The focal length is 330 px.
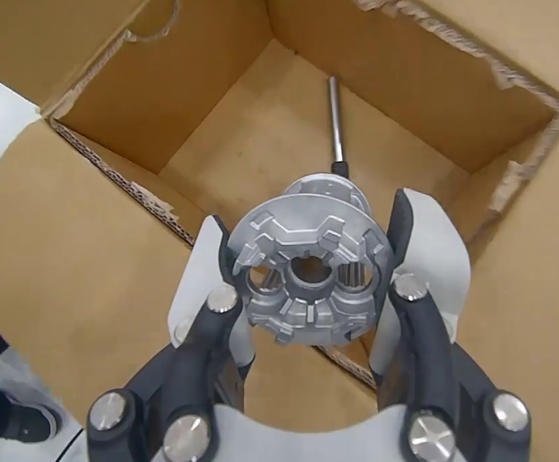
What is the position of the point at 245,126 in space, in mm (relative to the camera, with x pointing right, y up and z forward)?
(-44, 118, 389)

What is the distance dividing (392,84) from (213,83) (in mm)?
195

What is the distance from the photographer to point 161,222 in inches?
8.89

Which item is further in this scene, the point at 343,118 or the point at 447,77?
the point at 343,118

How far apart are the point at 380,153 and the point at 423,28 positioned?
16.0cm

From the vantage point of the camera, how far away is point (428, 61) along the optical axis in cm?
24.7

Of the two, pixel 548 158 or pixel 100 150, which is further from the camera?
pixel 100 150

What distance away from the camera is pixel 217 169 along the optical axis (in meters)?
0.39

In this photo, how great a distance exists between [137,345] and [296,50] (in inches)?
13.59

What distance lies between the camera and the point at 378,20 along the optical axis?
9.74 inches

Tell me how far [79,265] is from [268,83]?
11.03 inches

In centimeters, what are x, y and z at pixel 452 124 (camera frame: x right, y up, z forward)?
(16.6, 9.9, 29.6)

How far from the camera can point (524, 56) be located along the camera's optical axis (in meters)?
0.19

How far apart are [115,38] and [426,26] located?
23.2 centimetres

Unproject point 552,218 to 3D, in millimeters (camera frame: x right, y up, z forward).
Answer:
(167, 4, 182)

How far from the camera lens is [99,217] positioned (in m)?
0.23

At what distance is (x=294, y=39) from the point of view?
36.4 centimetres

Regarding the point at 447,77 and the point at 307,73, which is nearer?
the point at 447,77

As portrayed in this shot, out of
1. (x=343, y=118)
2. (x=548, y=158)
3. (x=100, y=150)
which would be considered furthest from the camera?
(x=343, y=118)

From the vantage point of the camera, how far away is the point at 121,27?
0.25 metres

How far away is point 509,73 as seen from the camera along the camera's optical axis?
20.2 centimetres

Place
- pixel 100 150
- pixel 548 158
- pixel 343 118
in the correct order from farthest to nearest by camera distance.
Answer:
1. pixel 343 118
2. pixel 100 150
3. pixel 548 158

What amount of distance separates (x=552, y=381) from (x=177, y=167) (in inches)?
15.04
